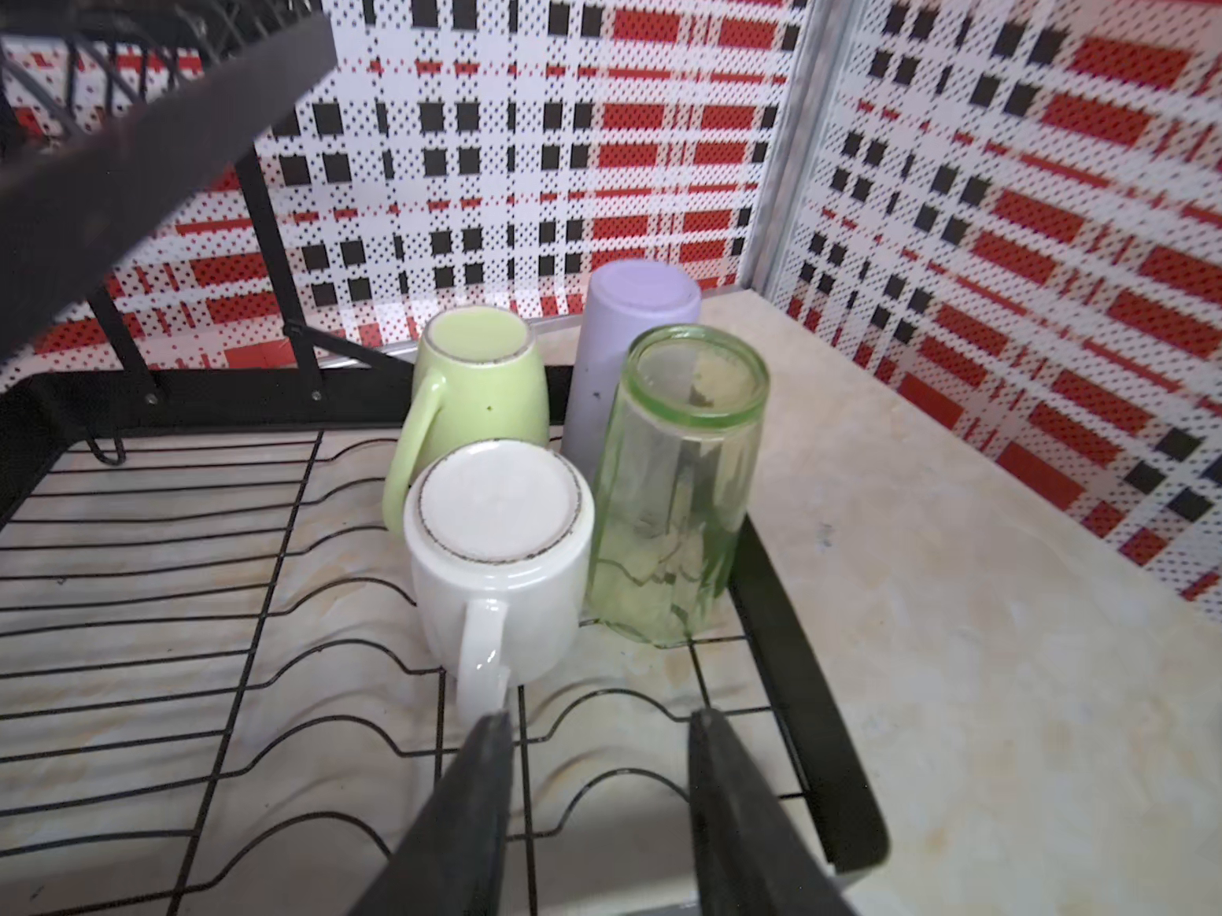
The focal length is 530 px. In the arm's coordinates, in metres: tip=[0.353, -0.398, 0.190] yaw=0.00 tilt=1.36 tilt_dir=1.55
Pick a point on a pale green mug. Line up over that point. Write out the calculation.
Pale green mug: at (480, 380)
Where the gripper would land: below the image
Gap right in the image ≈ -0.053 m
Gap up in the image ≈ 0.181 m
Image right, in the arm's axes = (cos(yaw), sin(yaw)) = (cos(0.00), sin(0.00)) = (1.000, 0.000)
Image up, in the arm's axes = (-sin(yaw), cos(yaw)) = (0.000, 1.000)
Move = gap right × image right + gap up × image up = -0.053 × (1.000, 0.000) + 0.181 × (0.000, 1.000) = (-0.053, 0.181) m
Goal = tip + move = (0.353, -0.398) + (-0.053, 0.181) = (0.300, -0.217) m
Distance to move = √((-0.053)² + 0.181²) = 0.189 m
Already lined up (within 0.02 m)? 0.189 ≥ 0.02, so no
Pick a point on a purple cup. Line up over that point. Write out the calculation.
Purple cup: at (639, 294)
Where the gripper would land: below the image
Gap right in the image ≈ 0.024 m
Gap up in the image ≈ 0.216 m
Image right, in the arm's axes = (cos(yaw), sin(yaw)) = (cos(0.00), sin(0.00)) = (1.000, 0.000)
Image up, in the arm's axes = (-sin(yaw), cos(yaw)) = (0.000, 1.000)
Move = gap right × image right + gap up × image up = 0.024 × (1.000, 0.000) + 0.216 × (0.000, 1.000) = (0.024, 0.216) m
Goal = tip + move = (0.353, -0.398) + (0.024, 0.216) = (0.377, -0.182) m
Distance to move = √(0.024² + 0.216²) = 0.217 m
Already lined up (within 0.02 m)? 0.217 ≥ 0.02, so no
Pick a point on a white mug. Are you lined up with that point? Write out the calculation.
White mug: at (499, 577)
Where the gripper would land: below the image
Gap right in the image ≈ -0.030 m
Gap up in the image ≈ 0.086 m
Image right, in the arm's axes = (cos(yaw), sin(yaw)) = (cos(0.00), sin(0.00)) = (1.000, 0.000)
Image up, in the arm's axes = (-sin(yaw), cos(yaw)) = (0.000, 1.000)
Move = gap right × image right + gap up × image up = -0.030 × (1.000, 0.000) + 0.086 × (0.000, 1.000) = (-0.030, 0.086) m
Goal = tip + move = (0.353, -0.398) + (-0.030, 0.086) = (0.323, -0.312) m
Distance to move = √((-0.030)² + 0.086²) = 0.091 m
Lined up (within 0.02 m)? 0.091 ≥ 0.02, so no
